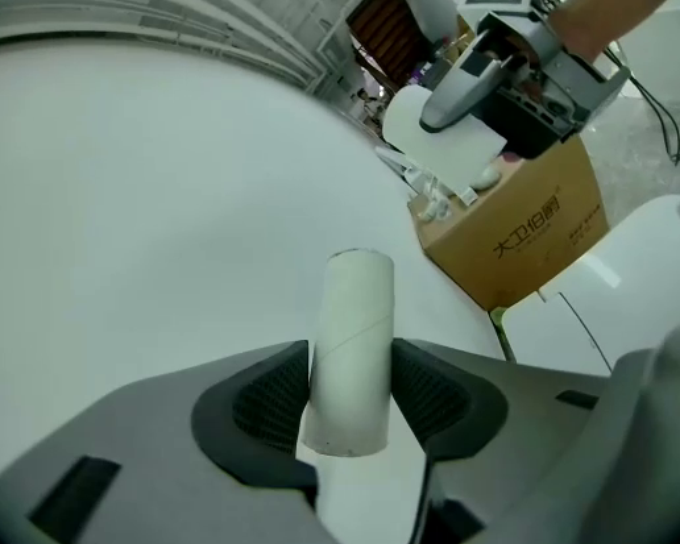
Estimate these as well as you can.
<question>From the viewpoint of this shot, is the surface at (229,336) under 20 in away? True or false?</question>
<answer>True.</answer>
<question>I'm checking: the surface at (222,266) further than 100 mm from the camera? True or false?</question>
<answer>True.</answer>
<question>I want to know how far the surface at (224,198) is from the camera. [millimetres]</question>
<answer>295</answer>
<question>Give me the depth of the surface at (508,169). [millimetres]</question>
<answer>557</answer>
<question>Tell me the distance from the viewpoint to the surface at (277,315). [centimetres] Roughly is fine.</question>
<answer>25</answer>
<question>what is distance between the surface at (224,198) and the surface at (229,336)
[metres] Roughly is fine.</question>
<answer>0.23</answer>
